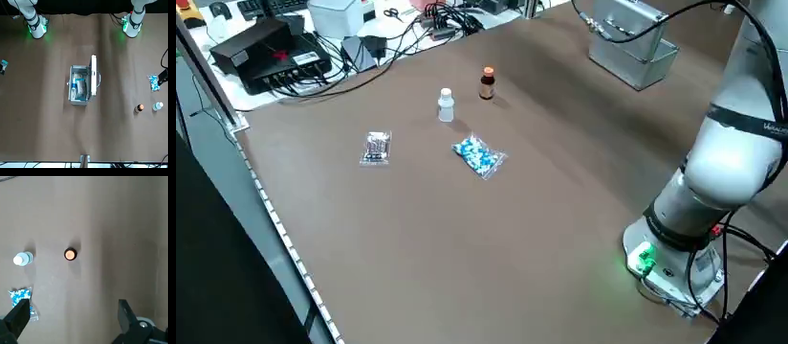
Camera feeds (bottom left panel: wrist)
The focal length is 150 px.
1. What two moves in the plane normal to the approach direction would put the TCP in line with the brown bottle at x=70, y=254, in inches? Reply in plain English.
The move is 1.5 in to the left and 0.0 in up.
2. How far is the brown bottle at x=70, y=254 from where the picture was taken, in inches? Reply in plain English.
That's 19.5 in.
